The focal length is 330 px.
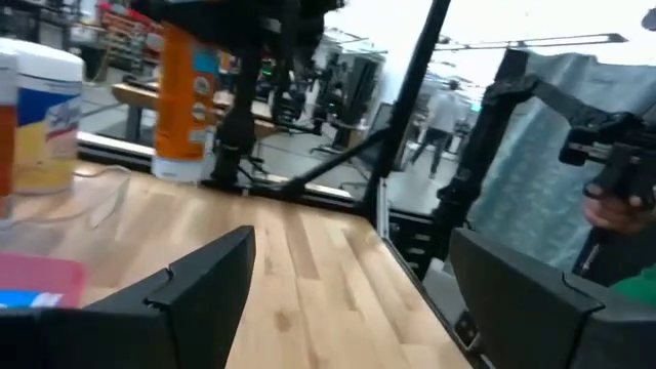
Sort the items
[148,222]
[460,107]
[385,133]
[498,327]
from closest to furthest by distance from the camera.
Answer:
[498,327], [148,222], [385,133], [460,107]

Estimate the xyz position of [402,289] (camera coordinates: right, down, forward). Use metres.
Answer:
(0.132, 0.189, 0.611)

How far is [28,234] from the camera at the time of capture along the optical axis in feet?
1.452

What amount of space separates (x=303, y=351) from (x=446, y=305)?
31.3cm

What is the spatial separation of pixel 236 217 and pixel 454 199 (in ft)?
2.180

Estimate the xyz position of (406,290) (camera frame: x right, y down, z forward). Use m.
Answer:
(0.139, 0.191, 0.611)

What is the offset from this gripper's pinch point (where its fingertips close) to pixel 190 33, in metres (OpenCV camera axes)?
(-0.136, -0.157, 0.186)

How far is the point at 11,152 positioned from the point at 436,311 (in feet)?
2.133

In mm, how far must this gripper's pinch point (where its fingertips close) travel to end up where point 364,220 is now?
804

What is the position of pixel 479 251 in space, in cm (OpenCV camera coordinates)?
(4.1, 1.8, 9.0)

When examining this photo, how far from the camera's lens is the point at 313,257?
0.622 meters

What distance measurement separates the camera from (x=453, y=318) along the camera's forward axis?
1.844ft

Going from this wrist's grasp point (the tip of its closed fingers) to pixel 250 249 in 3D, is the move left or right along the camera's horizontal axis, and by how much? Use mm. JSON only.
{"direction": "left", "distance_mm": 34}

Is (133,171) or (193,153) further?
(133,171)

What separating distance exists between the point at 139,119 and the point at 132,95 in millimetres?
188

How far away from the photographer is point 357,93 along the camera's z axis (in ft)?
13.161

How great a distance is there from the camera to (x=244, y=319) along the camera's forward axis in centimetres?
41.6

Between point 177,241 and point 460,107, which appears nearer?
point 177,241

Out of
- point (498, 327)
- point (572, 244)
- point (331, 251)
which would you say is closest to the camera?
point (498, 327)

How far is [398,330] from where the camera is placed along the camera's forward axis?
49.1cm

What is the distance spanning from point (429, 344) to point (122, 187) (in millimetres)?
633

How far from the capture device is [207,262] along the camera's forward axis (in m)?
0.077

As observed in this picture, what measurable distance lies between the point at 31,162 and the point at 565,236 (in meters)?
3.454

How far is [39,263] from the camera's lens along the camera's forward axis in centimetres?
31.1

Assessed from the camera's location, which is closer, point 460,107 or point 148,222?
point 148,222

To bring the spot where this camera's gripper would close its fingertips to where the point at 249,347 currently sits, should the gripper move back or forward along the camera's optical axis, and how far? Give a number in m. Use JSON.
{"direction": "forward", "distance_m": 0.267}

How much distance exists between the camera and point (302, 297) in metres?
0.497
